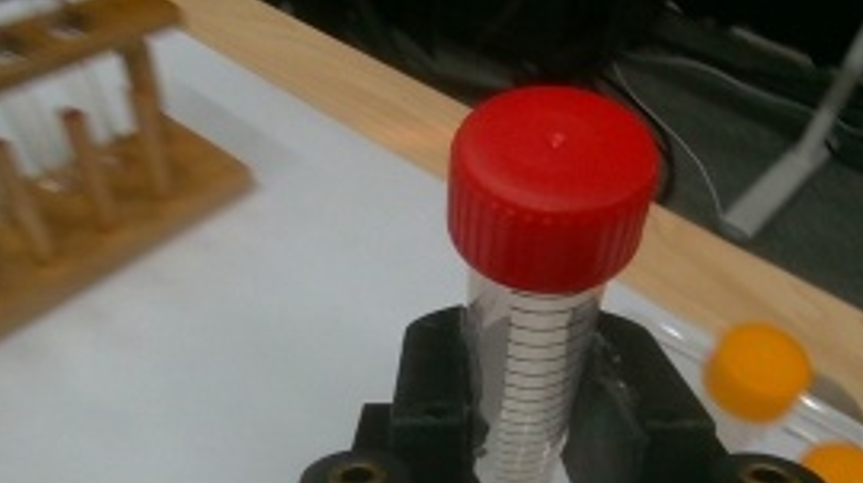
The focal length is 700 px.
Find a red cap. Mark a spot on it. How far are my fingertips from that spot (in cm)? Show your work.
Where the fingertips would meet: at (507, 372), depth ≈ 11.2 cm
Red cap: at (554, 164), depth ≈ 5.9 cm
Forward = object depth - fingertip depth = 5.9 - 11.2 = -5.3 cm
Right of the fingertips ≈ 0.0 cm
Down from the fingertips ≈ -2.1 cm
Distance = √(forward² + right² + down²) = √((-5.3)² + 0.0² + (-2.1)²) = 5.7 cm
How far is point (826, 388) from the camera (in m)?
0.333
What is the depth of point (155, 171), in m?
0.312
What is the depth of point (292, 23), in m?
0.521
